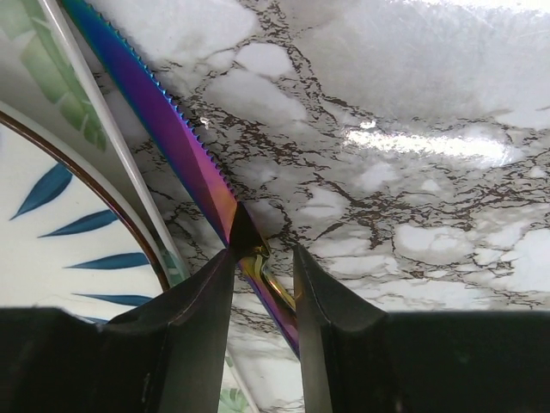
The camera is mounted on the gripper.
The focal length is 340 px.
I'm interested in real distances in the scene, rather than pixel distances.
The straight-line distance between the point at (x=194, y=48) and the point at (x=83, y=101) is 4.2 cm.
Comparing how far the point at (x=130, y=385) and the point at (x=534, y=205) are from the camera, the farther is the point at (x=534, y=205).
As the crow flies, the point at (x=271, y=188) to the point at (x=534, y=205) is 11.3 cm.
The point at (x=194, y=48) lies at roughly 10.7 cm from the camera.
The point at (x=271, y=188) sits 13.7 cm from the camera.
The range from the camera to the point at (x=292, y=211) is 14.4 cm.
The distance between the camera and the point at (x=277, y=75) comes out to 11.2 cm.
